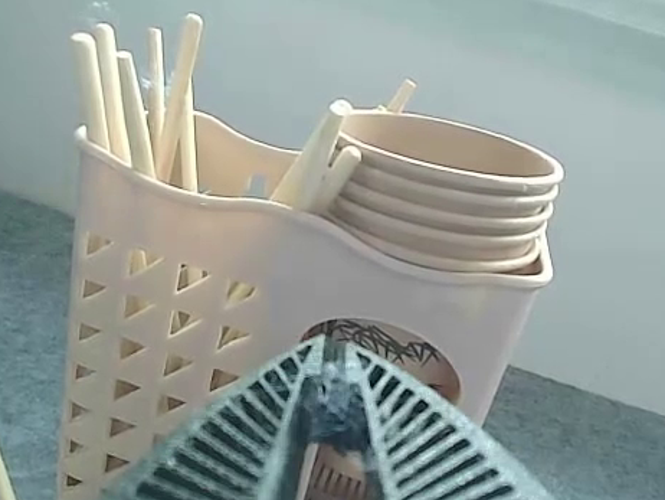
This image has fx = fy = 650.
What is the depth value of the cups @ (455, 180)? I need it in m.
0.165 m
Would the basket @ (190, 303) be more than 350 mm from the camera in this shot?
No
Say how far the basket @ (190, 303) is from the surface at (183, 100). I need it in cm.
8.1 cm
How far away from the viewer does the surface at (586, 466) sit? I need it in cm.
37.5 cm
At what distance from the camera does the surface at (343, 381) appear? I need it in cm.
11.8 cm
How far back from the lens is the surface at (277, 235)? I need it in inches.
7.2 in
